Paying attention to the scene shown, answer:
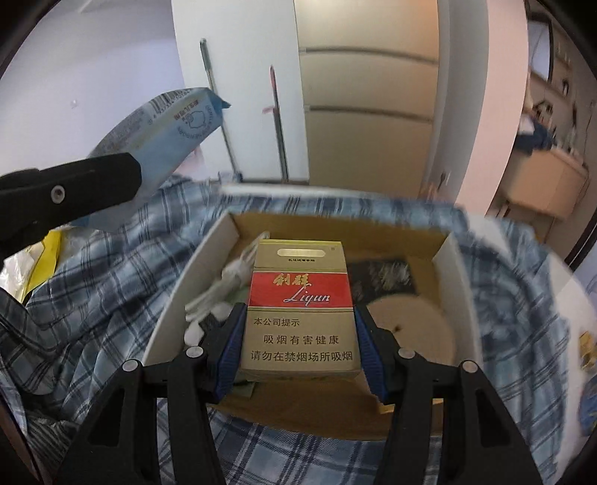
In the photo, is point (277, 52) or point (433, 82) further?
point (277, 52)

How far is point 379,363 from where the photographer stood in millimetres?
72

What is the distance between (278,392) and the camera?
0.151m

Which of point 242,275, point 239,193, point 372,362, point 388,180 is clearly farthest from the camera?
point 388,180

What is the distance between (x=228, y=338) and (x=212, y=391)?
0.027 m

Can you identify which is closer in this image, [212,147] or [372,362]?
[372,362]

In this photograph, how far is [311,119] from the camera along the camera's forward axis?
0.815 m

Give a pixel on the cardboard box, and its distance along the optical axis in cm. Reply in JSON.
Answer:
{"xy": [223, 238], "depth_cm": 23.7}

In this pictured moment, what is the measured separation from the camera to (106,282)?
8.21 inches

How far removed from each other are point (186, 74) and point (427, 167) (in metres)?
1.796

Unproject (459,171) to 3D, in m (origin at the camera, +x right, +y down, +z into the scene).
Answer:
(0.837, -0.402, 0.920)

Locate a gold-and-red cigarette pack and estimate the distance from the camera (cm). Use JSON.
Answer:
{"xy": [300, 302], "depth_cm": 11.5}

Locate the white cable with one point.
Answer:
(223,287)

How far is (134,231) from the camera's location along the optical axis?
0.262 meters

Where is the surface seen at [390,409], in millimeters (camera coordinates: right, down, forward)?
(63, 109, 119)

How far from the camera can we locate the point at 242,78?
112.3 centimetres

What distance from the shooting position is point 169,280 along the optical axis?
232mm

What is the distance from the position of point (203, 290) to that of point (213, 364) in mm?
149

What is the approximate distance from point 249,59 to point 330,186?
0.971 m

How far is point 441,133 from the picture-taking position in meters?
1.078
